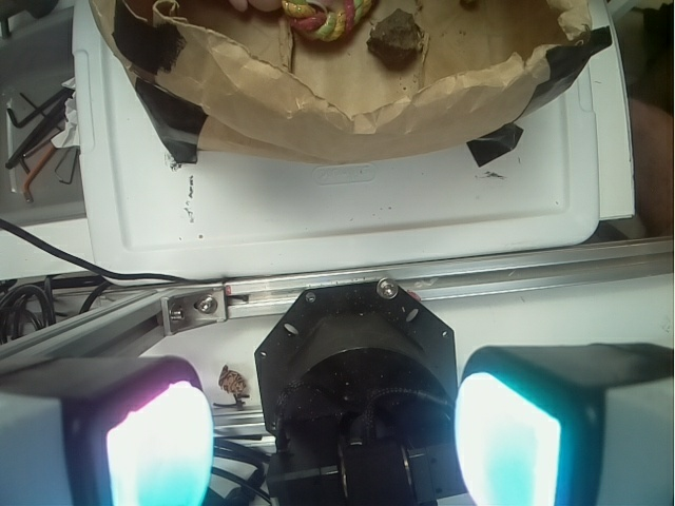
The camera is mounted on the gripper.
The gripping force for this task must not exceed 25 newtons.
Question: Estimate how far from the lens point (34, 267) is. (Unit: cm) Just the number.
Answer: 27

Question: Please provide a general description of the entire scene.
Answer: The image shows a cluttered workspace viewed from above, with an open brown paper bag holding several items on a white plastic surface. Below it are metal rails and a black mounting plate, flanked by two brightly glowing gripper fingers. Cables and hand tools are visible on the left side.

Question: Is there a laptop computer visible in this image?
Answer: No, there is not.

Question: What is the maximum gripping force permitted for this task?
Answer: The maximum permitted gripping force is 25 newtons.

Question: Guess how far point (635, 258) is from the lens. (Unit: cm) Just the number.
Answer: 25

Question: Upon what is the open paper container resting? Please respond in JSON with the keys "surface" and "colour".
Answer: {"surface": "plastic lid or tray", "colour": "white"}

Question: For this image, determine the depth of the silver aluminium rail seen at (506, 275). (Unit: cm) Just the number.
Answer: 25

